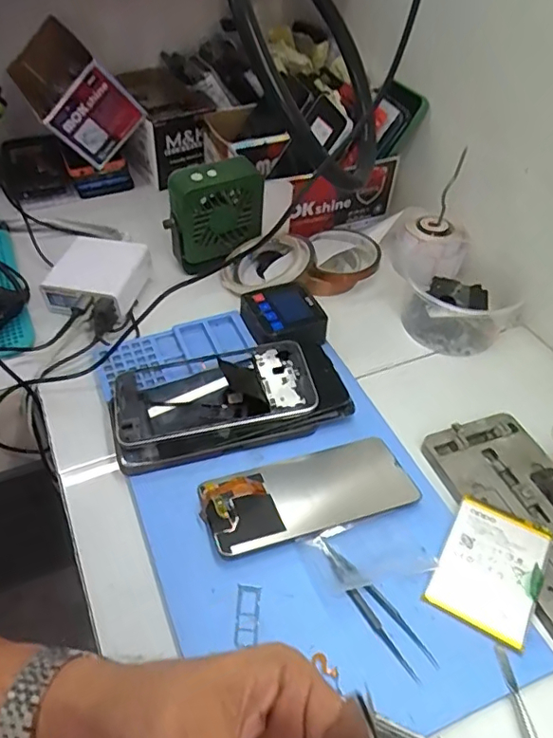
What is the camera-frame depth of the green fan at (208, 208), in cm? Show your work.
Edges: (203, 163), (203, 271)
Real size across the view ≈ 11.8 cm
Size in the image = 271 − 163 = 108 px
Focal length ≈ 550 px
Distance = focal length × real size / size in the image = 550 × 11.8 / 108 = 60.1 cm
